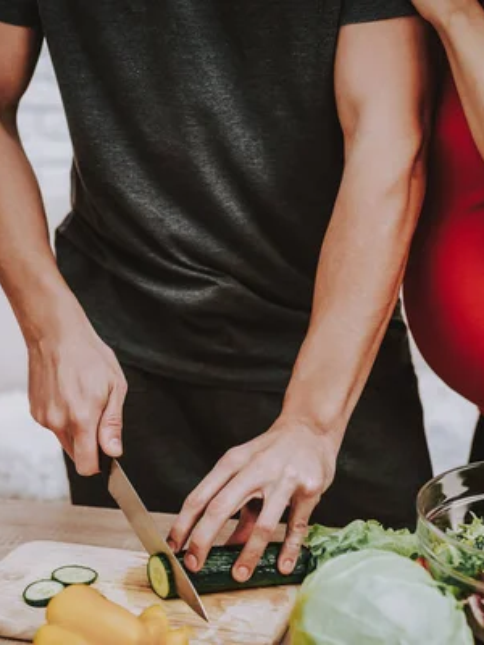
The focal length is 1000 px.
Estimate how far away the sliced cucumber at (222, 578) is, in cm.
116.0
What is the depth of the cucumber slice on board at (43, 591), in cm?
116.3
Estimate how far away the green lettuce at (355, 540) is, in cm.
112.6
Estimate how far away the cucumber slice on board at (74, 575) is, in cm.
121.0
